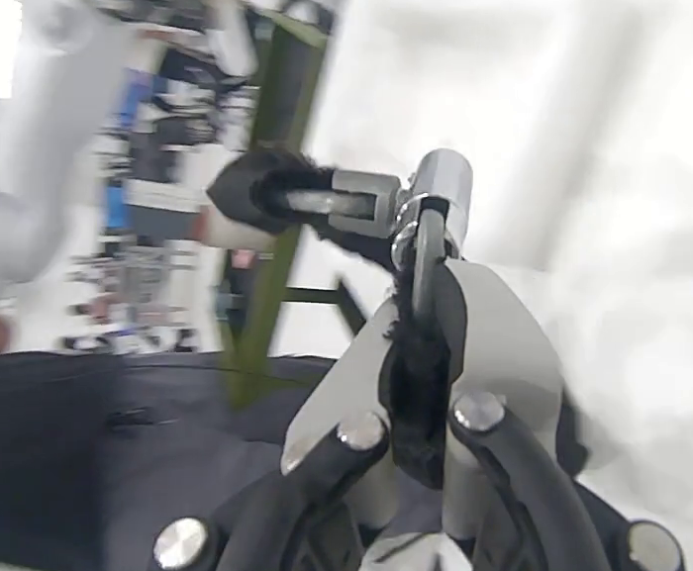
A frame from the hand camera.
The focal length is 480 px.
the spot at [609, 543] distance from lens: 2.6 in.
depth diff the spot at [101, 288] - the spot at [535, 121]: 142.1 in.
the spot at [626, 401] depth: 8.9 in.
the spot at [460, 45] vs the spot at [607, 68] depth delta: 4.7 in.
